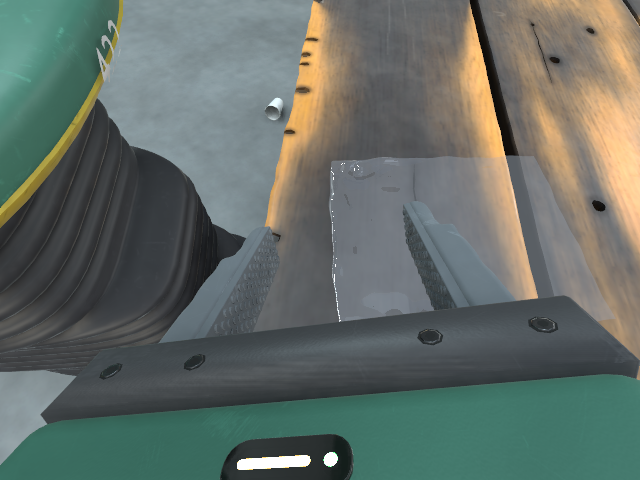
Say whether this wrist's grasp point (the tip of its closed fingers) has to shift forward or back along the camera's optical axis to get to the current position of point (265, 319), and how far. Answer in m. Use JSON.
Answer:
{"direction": "forward", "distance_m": 0.196}

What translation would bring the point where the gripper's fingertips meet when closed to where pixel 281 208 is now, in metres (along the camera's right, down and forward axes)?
(-0.063, -0.040, 0.272)

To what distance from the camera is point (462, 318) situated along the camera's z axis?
0.225ft

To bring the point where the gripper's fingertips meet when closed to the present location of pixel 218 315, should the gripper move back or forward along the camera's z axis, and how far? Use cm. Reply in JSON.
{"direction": "back", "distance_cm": 7.5}

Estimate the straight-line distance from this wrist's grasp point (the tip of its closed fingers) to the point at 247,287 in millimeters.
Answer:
66

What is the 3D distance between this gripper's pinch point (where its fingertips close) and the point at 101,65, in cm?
21.3

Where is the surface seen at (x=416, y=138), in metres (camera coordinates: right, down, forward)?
(0.154, -0.162, 0.529)

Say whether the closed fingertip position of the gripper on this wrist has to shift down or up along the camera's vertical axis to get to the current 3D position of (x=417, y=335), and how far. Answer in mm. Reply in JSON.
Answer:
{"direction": "down", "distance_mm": 22}

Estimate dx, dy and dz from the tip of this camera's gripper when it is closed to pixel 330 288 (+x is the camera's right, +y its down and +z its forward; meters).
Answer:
(0.002, 0.062, 0.216)

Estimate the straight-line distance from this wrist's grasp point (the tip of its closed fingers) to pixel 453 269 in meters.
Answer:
0.09

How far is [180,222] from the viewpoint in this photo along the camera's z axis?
47.2 centimetres

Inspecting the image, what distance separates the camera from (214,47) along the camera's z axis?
1.91m

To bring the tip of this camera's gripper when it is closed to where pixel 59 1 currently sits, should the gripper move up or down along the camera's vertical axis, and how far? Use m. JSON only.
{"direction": "up", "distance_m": 0.160}

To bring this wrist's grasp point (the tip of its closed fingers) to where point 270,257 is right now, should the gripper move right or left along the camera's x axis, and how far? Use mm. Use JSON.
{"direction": "left", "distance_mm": 37}

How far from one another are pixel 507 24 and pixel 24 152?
859mm

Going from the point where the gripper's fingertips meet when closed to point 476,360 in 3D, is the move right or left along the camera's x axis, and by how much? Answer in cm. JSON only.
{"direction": "right", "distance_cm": 1.7}

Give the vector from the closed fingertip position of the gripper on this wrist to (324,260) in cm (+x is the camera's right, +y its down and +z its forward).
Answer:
(-0.5, 2.9, 23.4)

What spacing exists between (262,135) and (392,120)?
3.747 ft

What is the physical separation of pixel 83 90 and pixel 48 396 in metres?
1.19

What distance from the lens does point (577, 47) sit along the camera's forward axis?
66.2 cm
